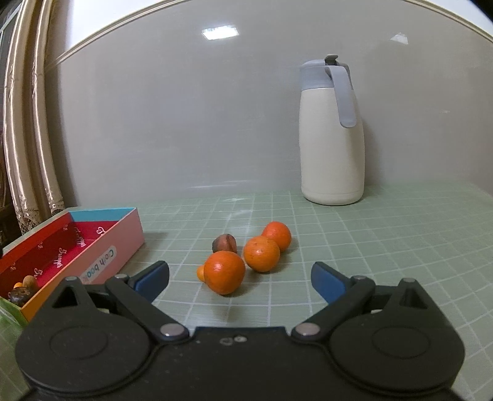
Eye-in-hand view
What width must the gripper clear to close on the round orange at (261, 251), in cm? Somewhere near 3.8 cm.
What is the depth value of the round orange at (261, 251), in cm? It's 23.0 cm away.
Which one is less deep in the scene, the brown fruit at (225, 242) or the box? Pretty sure it's the brown fruit.
